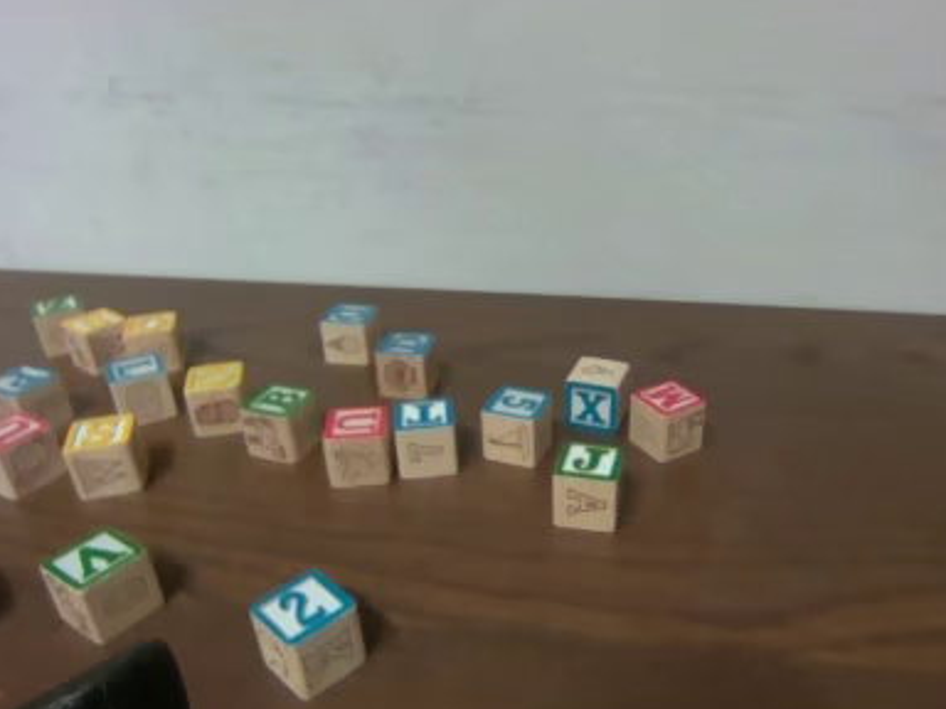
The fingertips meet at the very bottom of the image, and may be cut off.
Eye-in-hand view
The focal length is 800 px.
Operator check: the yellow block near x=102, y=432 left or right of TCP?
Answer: Left
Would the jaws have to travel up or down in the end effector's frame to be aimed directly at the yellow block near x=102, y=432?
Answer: Down
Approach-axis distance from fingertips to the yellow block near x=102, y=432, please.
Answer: 28.4 cm
